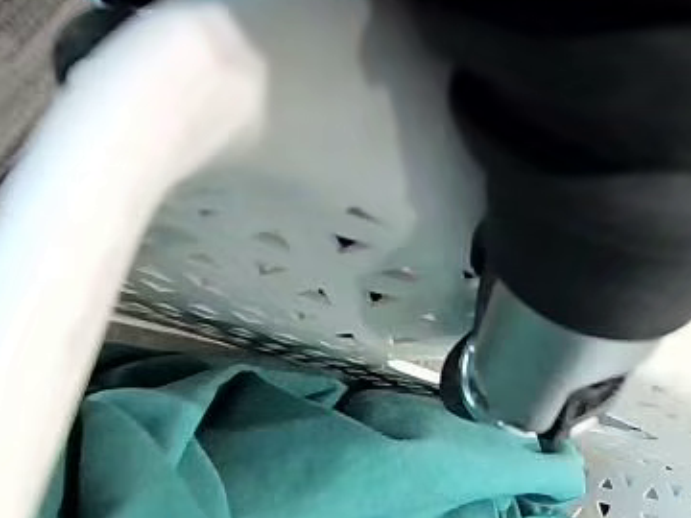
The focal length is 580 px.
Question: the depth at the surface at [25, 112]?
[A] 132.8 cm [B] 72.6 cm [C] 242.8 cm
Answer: B

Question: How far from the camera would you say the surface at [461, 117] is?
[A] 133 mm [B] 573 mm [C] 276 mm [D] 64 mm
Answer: D

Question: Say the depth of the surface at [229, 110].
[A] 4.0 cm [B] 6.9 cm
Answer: B

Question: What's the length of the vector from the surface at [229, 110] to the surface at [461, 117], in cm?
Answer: 2.7 cm

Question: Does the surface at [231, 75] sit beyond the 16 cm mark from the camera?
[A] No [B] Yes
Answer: A

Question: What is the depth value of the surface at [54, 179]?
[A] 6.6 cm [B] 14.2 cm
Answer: A

